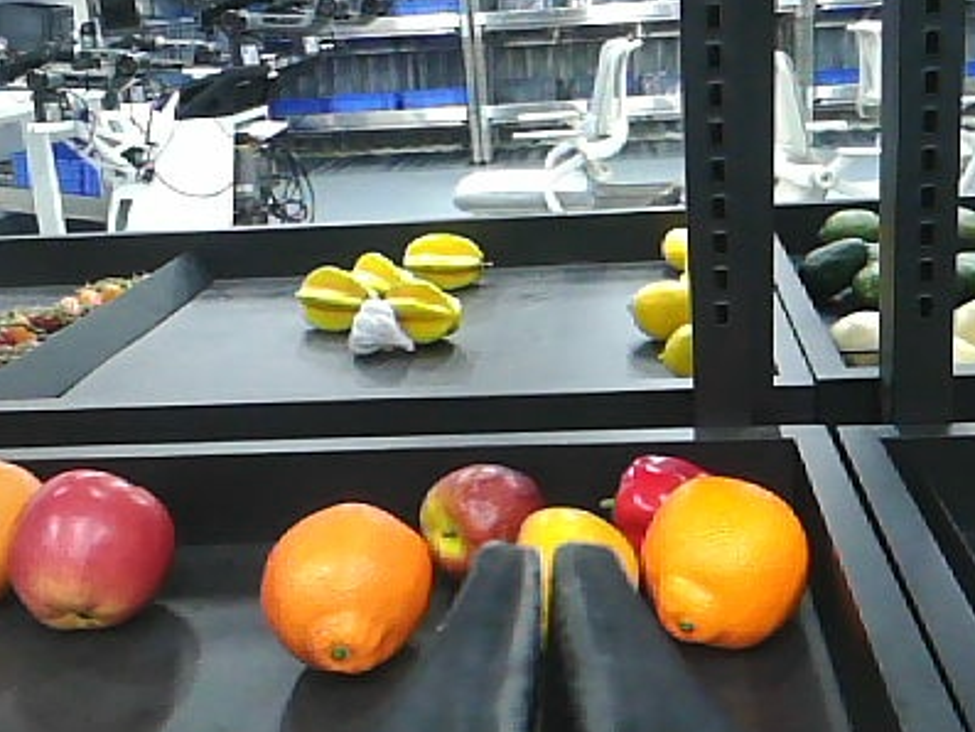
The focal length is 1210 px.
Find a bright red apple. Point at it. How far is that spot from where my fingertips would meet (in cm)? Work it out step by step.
Where the fingertips would meet: pixel (552, 634), depth ≈ 12.0 cm
Bright red apple: pixel (92, 551), depth ≈ 71.3 cm
Forward = object depth - fingertip depth = 71.3 - 12.0 = 59.3 cm
Right of the fingertips ≈ -26.8 cm
Down from the fingertips ≈ 9.9 cm
Total distance = √(forward² + right² + down²) = √(59.3² + (-26.8)² + 9.9²) = 65.8 cm
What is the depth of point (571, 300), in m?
1.426
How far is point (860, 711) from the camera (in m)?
0.577
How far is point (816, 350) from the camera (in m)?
0.972
